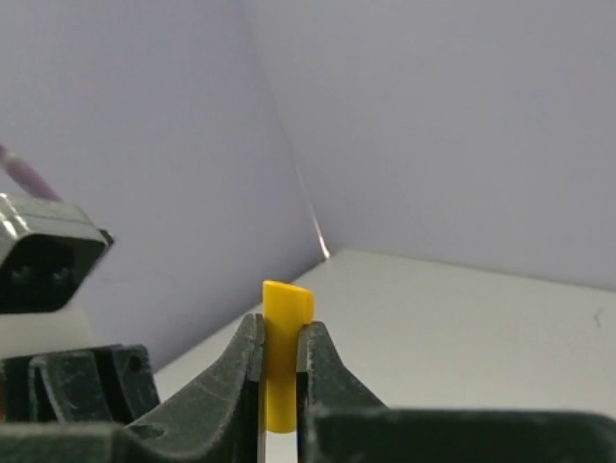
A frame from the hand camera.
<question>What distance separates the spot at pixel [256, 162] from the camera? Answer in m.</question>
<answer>around 0.952 metres</answer>
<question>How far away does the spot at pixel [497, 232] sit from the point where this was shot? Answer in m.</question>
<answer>around 0.750 metres</answer>
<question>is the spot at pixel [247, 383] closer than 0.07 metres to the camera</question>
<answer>no</answer>
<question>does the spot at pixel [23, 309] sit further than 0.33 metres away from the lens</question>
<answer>no</answer>
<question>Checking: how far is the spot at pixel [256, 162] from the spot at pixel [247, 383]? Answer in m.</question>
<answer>around 0.870 metres</answer>
